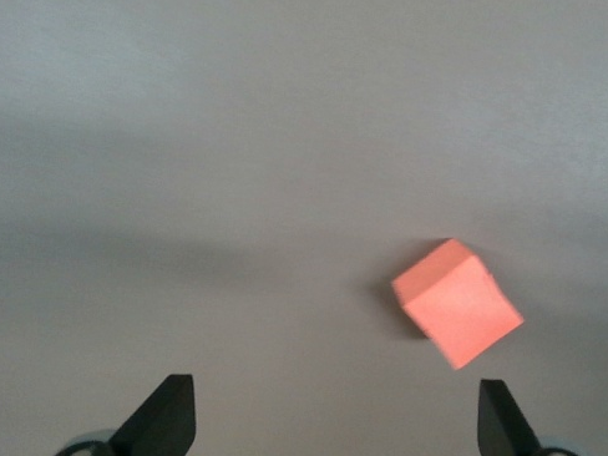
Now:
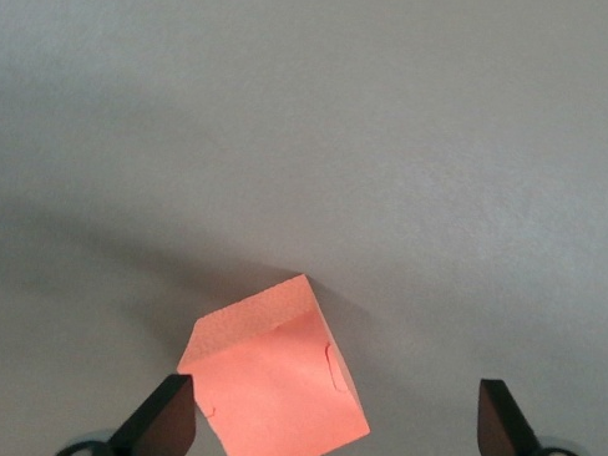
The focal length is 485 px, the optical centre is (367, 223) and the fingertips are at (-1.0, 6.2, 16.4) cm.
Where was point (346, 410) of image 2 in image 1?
[507, 311]
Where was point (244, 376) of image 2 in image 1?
[440, 304]
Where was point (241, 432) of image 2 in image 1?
[447, 336]
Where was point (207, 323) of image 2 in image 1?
[401, 282]
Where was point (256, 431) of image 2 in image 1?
[456, 334]
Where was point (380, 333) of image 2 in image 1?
[516, 266]
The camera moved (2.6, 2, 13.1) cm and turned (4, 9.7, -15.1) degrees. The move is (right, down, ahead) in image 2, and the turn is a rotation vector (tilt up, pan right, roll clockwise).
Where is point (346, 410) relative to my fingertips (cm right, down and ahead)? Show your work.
Match in image 1: (507, 311)
Lens distortion: small
Without the rotation = (507, 311) rotated by (-4, -9.7, 15.1) degrees = (392, 366)
Disparity in x = 392 - 346 = 46 px
Pixels from centre = 392 - 367 = 25 px
Depth = (focal length * move right - pixels from centre * move ahead) / disparity = (485 * 2.6 - 25 * 13.1) / 46 = (1261 - 327.5) / 46 = 933.5 / 46 = 20.3 cm
Right of the camera = (x - centre x) * depth / focal length = (346 - 367) * 20.3 / 485 = -0.9 cm
Down from the camera = (y - centre y) * depth / focal length = (410 - 223) * 20.3 / 485 = 7.8 cm
Offset = (right, down, depth) - fingertips = (-0.9, 7.8, 20.3) - (-1.0, 6.2, 16.4) = (0.1, 1.6, 3.9) cm
Would closing now pinch that exact spot? no
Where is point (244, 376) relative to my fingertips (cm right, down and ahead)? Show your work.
Match in image 1: (440, 304)
Lens distortion: small
Without the rotation = (440, 304) rotated by (-4, -9.7, 15.1) degrees = (331, 344)
Disparity in x = 331 - 244 = 87 px
Pixels from centre = 331 - 367 = -36 px
Depth = (focal length * move right - pixels from centre * move ahead) / disparity = (485 * 2.6 - (-36) * 13.1) / 87 = (1261 - (-471.6)) / 87 = 1732.6 / 87 = 19.9 cm
Right of the camera = (x - centre x) * depth / focal length = (244 - 367) * 19.9 / 485 = -5.0 cm
Down from the camera = (y - centre y) * depth / focal length = (376 - 223) * 19.9 / 485 = 6.3 cm
Offset = (right, down, depth) - fingertips = (-5.0, 6.3, 19.9) - (-1.0, 6.2, 16.4) = (-4.0, 0.1, 3.5) cm
Would closing now pinch that exact spot? no
